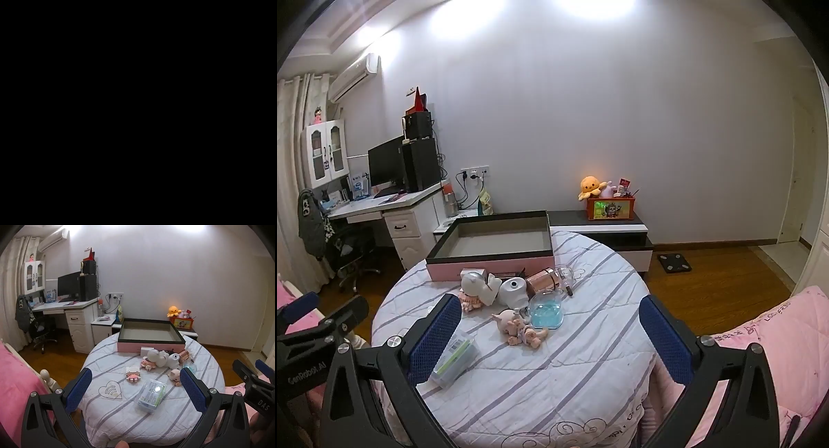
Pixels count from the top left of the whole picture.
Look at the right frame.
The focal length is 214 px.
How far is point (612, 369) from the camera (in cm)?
23.0
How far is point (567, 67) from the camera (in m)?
1.159
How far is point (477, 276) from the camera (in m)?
0.343
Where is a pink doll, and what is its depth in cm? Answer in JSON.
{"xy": [522, 327], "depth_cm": 28.8}
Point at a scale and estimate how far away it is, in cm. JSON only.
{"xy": [673, 263], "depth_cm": 152.8}
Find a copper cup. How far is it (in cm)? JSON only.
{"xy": [543, 279], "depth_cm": 36.9}
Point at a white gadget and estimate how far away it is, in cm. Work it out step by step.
Position in the image: (514, 291)
Edges: (498, 295), (527, 292)
Span in pixels = sqrt((527 - 498)**2 + (295 - 292)**2) = 29 px
Physical span ~ 4.9 cm
Distance = focal length * physical span / span in pixels = 214 * 4.9 / 29 = 36.2 cm
